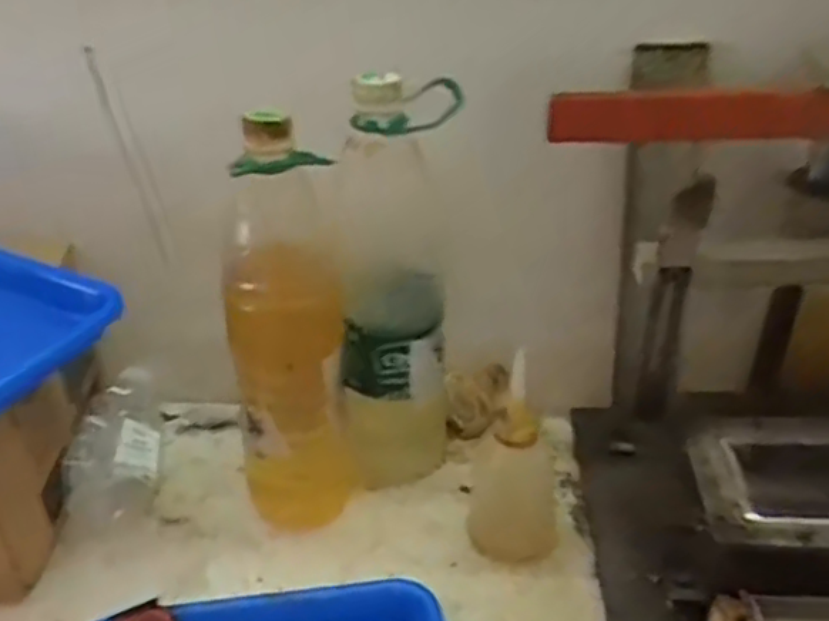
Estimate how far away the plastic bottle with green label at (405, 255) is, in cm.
64.6
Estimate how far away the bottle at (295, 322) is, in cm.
60.0
